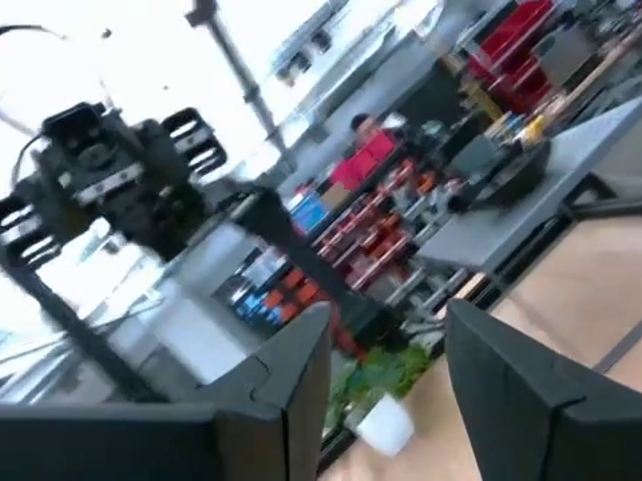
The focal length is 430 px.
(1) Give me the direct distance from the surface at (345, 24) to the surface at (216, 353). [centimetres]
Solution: The distance is about 363 centimetres.
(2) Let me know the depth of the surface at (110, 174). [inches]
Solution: It's 14 inches away.
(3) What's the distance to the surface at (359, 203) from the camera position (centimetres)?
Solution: Somewhere near 238 centimetres.
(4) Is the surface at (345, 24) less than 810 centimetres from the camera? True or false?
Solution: True.
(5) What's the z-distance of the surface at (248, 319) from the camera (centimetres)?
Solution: Looks like 454 centimetres.
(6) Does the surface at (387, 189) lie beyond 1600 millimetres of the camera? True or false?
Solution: True.
